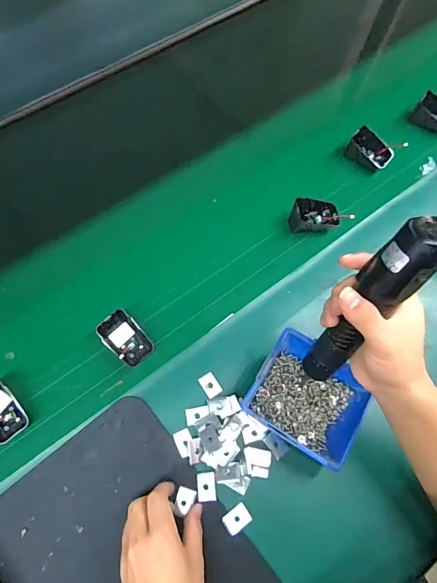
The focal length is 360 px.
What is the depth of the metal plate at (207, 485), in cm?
40.7
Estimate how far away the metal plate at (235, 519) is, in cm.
39.5
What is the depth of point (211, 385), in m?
0.450
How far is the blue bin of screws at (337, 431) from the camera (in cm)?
42.2
